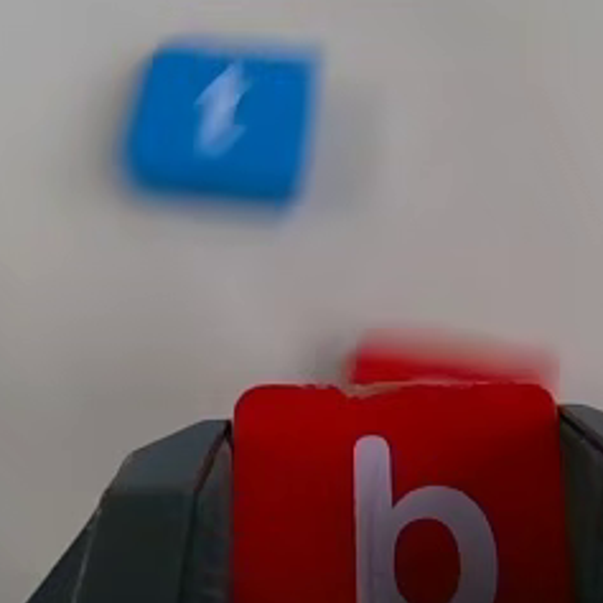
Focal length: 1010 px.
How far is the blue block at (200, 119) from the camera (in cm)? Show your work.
Actual span ≈ 3.2 cm
Endpoints: (133, 112), (308, 131)
Apparent span = √((308 − 133)² + (131 − 112)²) = 176 px
Distance = focal length × actual span ÷ apparent span = 1010 × 3.2 ÷ 176 = 18.4 cm
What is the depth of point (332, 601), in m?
0.09
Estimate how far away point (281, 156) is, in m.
0.18
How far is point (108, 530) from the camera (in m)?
0.07
